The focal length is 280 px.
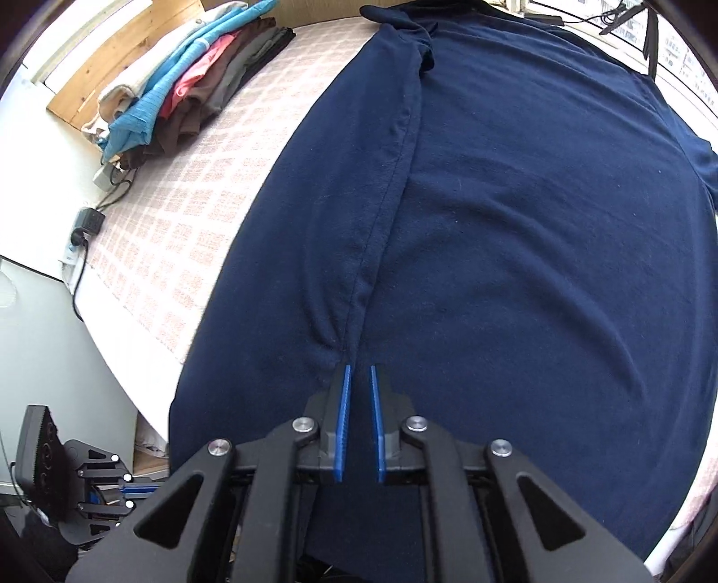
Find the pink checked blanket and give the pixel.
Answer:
(178,201)

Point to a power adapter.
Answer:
[89, 222]

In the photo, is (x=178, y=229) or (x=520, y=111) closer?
(x=520, y=111)

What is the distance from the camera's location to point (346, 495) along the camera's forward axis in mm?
109

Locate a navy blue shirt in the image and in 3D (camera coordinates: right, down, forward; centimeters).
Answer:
(515,224), at (8.2, -3.9, 12.6)

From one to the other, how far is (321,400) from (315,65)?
40.1cm

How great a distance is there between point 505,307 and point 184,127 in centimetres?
42.6

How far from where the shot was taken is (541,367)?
10.5cm

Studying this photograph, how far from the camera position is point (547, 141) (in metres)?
0.141

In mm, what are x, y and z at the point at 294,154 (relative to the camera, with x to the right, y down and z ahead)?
(-46, -100, 170)

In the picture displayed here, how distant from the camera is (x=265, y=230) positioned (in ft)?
0.531

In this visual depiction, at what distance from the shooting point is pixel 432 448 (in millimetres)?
65

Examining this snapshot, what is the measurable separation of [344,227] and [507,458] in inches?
5.11

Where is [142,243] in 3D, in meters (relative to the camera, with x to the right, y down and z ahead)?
(-0.268, -0.068, 0.257)

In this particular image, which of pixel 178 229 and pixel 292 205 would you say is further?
pixel 178 229

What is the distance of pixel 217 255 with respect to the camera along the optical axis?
20.7 centimetres

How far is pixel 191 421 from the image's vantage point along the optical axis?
14.0cm

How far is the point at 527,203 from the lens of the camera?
0.417 feet

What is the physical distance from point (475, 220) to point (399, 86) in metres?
0.141

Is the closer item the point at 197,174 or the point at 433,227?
the point at 433,227
